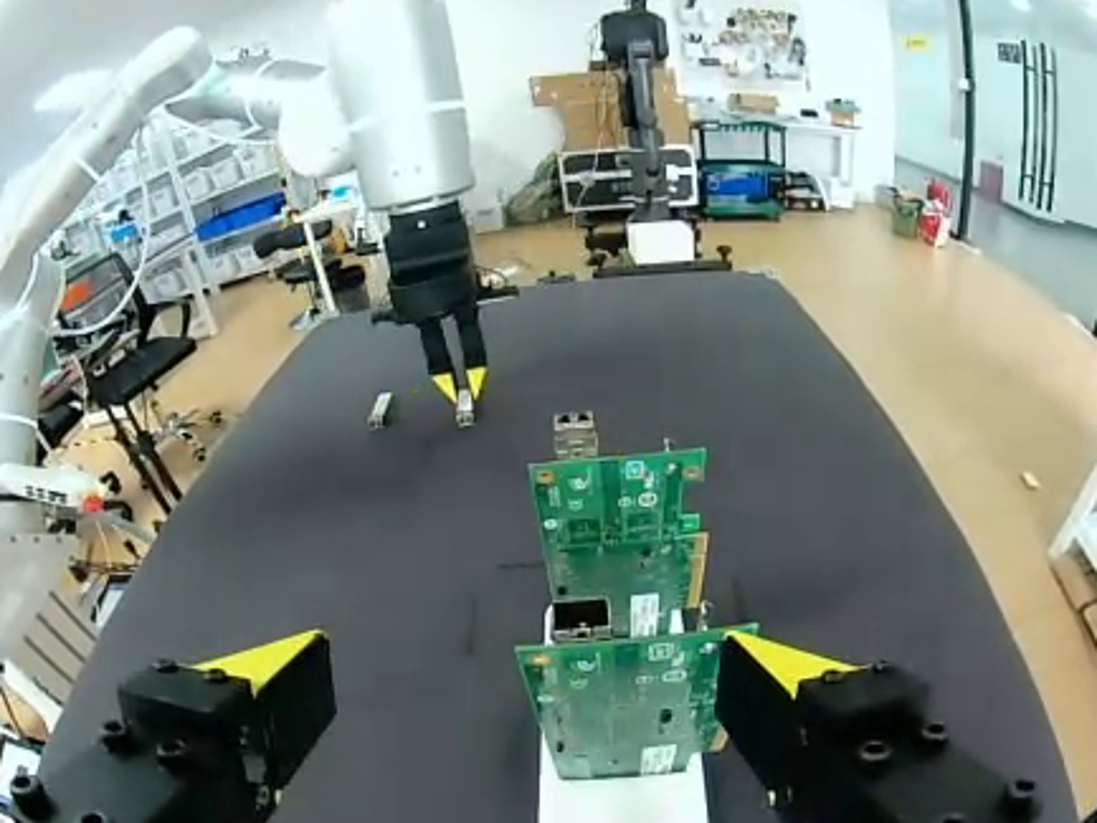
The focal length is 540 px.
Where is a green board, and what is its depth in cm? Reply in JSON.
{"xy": [619, 535], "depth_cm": 21.2}
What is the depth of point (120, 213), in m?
2.412
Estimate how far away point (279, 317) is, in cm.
309.5
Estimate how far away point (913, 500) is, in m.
0.330
